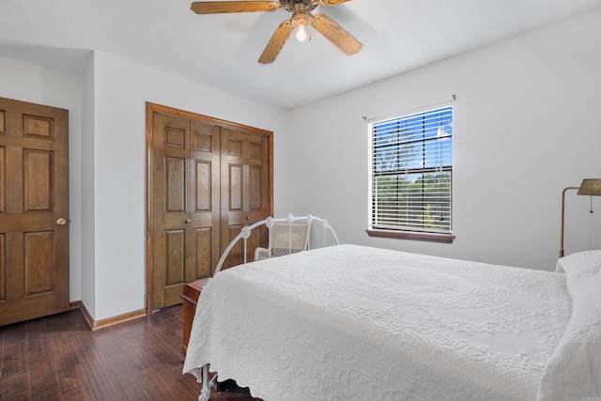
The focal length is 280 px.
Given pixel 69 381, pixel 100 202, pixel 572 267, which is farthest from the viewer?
pixel 100 202

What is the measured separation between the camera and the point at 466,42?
2375 millimetres

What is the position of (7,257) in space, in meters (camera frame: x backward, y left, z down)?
(-2.53, 2.66, 0.52)

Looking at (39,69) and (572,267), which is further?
(39,69)

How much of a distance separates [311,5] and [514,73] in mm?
1828

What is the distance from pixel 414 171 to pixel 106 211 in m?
3.04

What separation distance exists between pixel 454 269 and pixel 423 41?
6.18 ft

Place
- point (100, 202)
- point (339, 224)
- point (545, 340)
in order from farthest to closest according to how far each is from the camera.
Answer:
1. point (339, 224)
2. point (100, 202)
3. point (545, 340)

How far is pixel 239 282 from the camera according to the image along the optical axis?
4.77 feet

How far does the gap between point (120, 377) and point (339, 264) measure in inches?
63.3

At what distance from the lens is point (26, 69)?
8.73 feet

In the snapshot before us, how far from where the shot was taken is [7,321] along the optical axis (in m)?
2.51

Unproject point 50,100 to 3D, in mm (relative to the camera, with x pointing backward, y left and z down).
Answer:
(-2803, 2515, -1010)

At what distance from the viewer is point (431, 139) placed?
283cm

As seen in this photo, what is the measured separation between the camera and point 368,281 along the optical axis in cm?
145

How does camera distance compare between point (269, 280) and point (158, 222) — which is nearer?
point (269, 280)

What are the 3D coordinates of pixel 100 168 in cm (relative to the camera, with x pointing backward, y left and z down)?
(-253, 182, -29)

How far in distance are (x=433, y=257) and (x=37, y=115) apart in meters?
3.76

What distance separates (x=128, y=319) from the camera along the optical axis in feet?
8.75

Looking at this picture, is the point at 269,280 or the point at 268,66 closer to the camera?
the point at 269,280

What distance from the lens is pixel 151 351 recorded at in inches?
83.8

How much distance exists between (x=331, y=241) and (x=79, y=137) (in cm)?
309

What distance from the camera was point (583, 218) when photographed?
6.73 feet
